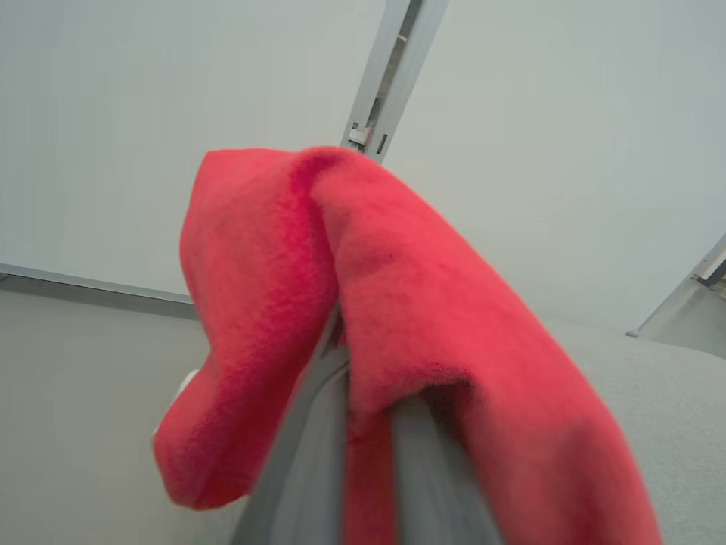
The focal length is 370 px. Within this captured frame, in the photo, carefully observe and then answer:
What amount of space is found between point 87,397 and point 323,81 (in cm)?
63.4

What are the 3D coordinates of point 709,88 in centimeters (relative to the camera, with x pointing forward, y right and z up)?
(71.3, 68.2, 36.1)

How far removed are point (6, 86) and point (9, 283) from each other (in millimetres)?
389

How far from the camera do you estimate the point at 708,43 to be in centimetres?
65.5

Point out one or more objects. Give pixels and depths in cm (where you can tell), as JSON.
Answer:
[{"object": "wall", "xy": [22, 113], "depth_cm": 52.6}, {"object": "clothing", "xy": [401, 303]}]

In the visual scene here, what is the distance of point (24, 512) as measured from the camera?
436 millimetres

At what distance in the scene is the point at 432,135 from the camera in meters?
0.674

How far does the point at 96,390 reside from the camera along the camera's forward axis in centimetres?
59.5

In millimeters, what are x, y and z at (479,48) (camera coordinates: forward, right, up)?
(600, 188, 362)

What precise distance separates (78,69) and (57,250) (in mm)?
327

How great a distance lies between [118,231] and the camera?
659 millimetres

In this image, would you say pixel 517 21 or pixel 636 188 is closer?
pixel 517 21

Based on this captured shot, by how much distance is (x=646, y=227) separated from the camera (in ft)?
2.930

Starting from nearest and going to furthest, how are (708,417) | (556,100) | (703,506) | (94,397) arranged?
(703,506), (708,417), (94,397), (556,100)

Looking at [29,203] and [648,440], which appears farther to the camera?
[29,203]

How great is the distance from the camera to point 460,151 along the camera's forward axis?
70.0 centimetres

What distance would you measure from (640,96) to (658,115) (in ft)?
0.222

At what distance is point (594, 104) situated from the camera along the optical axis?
69.2cm
